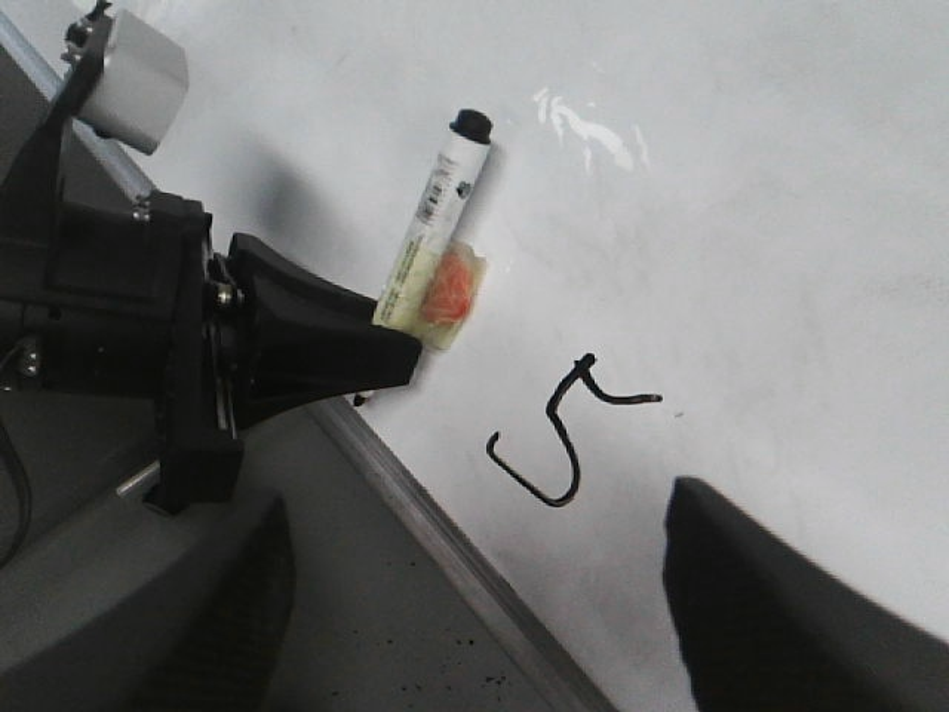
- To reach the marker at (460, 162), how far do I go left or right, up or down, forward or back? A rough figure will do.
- 1 cm to the left, 4 cm up, 17 cm forward
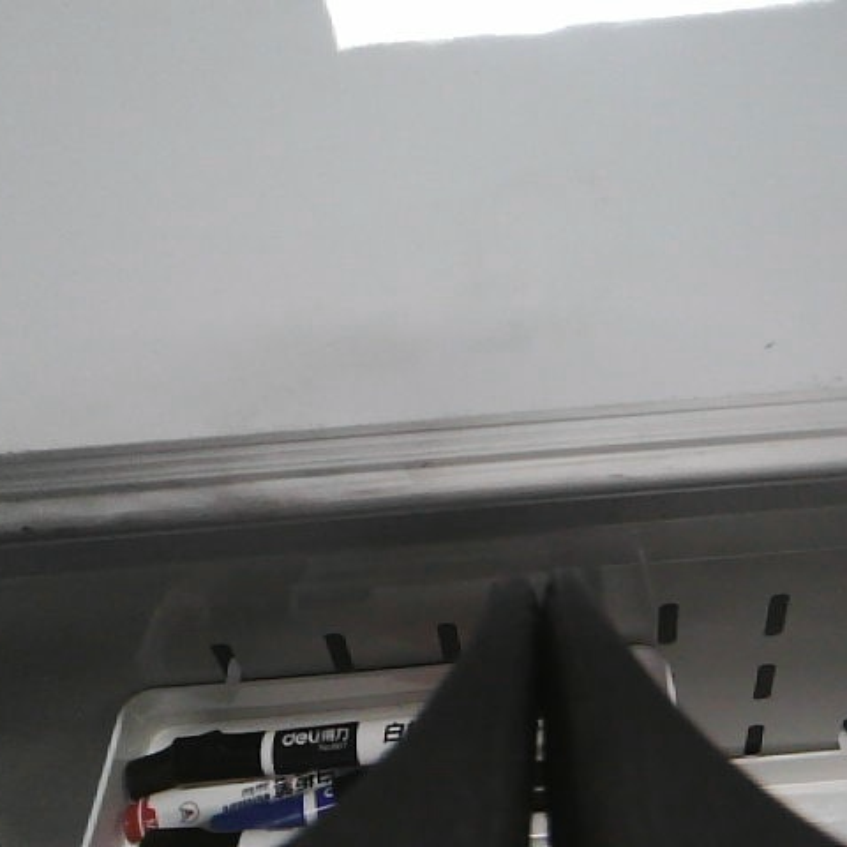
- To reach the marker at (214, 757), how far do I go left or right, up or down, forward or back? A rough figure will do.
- 11 cm to the left, 15 cm down, 14 cm forward
